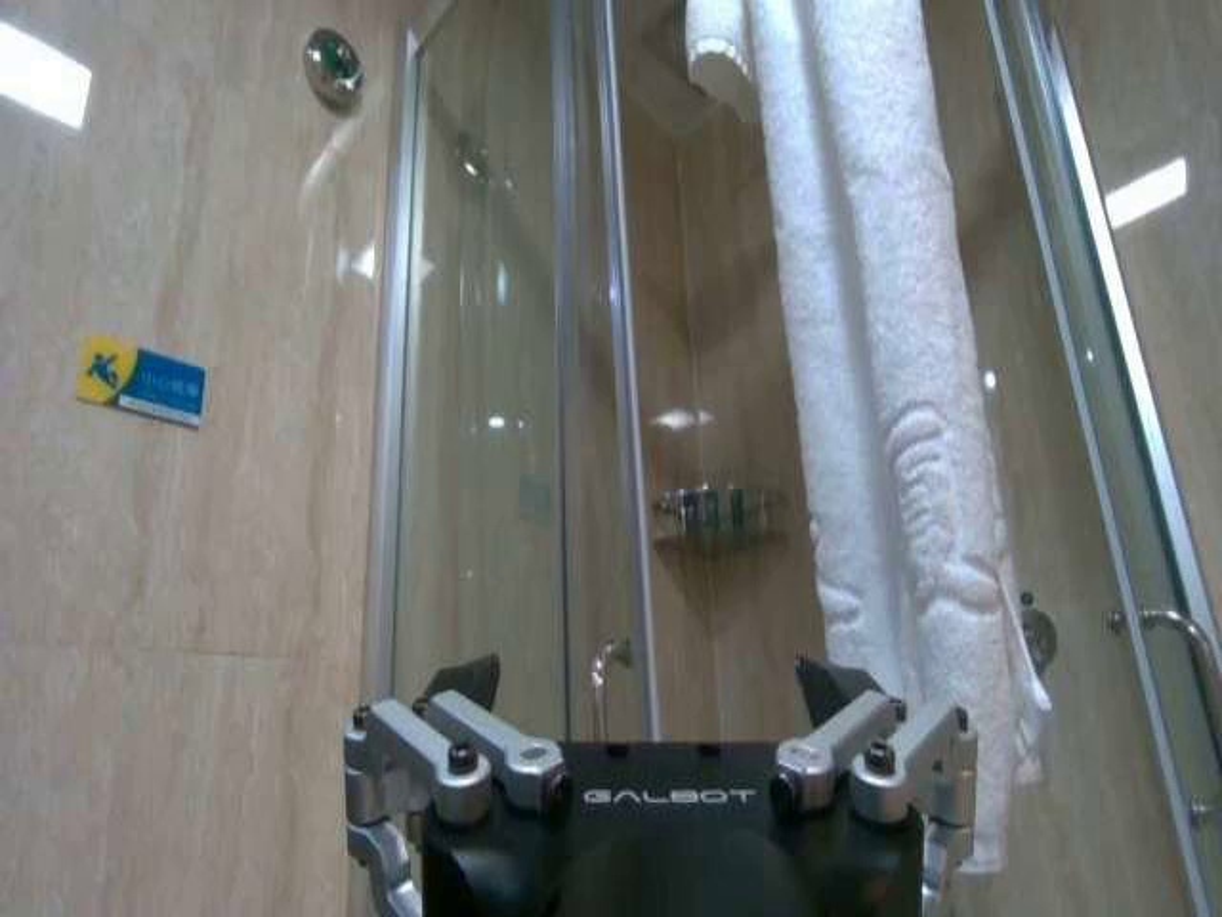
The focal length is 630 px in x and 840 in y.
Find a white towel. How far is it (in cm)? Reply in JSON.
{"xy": [913, 574], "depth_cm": 40.4}
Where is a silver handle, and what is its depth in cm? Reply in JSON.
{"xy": [617, 650], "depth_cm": 58.9}
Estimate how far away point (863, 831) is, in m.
0.118
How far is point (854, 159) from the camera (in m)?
0.475
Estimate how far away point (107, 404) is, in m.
0.688
